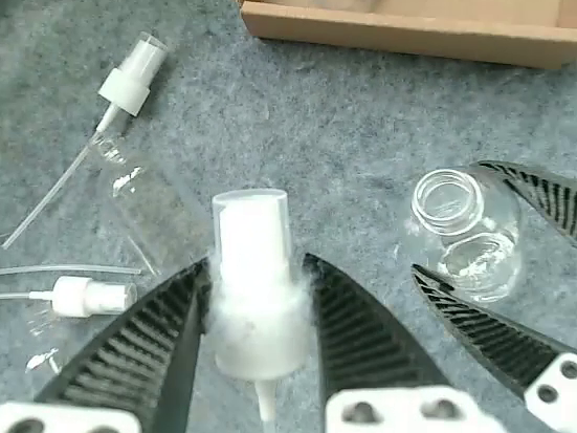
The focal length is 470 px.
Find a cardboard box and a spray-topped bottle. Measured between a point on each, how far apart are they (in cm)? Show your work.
Cardboard box: at (486, 6), depth ≈ 23.4 cm
Spray-topped bottle: at (260, 302), depth ≈ 11.4 cm
Difference in the image plane ≈ 16.7 cm
Depth difference = 23.4 − 11.4 = 12.0 cm
Distance = √(difference in the image plane² + depth difference²) = √(16.7² + 12.0²) = 20.6 cm
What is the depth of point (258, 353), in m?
0.115
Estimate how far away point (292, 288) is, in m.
0.120
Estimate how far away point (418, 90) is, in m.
0.242
